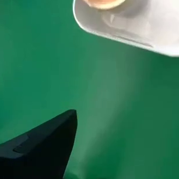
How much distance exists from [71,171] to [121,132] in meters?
0.139

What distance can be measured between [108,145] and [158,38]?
202 mm

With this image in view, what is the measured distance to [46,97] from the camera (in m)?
0.351

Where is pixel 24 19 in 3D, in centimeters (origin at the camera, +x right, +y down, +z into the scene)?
(-10.4, -11.4, 32.2)

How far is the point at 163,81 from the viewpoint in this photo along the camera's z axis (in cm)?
27.4

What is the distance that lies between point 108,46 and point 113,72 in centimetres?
4.1

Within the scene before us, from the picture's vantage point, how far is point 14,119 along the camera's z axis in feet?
1.281

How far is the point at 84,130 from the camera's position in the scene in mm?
345

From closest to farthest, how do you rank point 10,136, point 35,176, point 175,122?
point 35,176 → point 175,122 → point 10,136

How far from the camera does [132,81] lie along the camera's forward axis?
11.43 inches

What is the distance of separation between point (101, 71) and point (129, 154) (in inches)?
6.09

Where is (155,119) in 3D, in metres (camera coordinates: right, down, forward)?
(0.107, 0.048, 0.295)

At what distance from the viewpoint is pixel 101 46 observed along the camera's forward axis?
0.956ft

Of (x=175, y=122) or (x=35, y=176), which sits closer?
(x=35, y=176)

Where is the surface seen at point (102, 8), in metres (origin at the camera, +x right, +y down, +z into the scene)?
(0.012, -0.070, 0.162)

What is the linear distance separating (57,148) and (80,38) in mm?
239

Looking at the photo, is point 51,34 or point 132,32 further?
point 51,34

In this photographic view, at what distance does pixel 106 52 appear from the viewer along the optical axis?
29.1cm

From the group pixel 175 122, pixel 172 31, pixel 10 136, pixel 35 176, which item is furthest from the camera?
pixel 10 136

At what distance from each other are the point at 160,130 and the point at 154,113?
0.031 metres

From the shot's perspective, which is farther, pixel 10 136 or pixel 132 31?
pixel 10 136

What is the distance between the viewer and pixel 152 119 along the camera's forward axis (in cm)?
29.7

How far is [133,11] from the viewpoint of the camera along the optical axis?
0.847ft
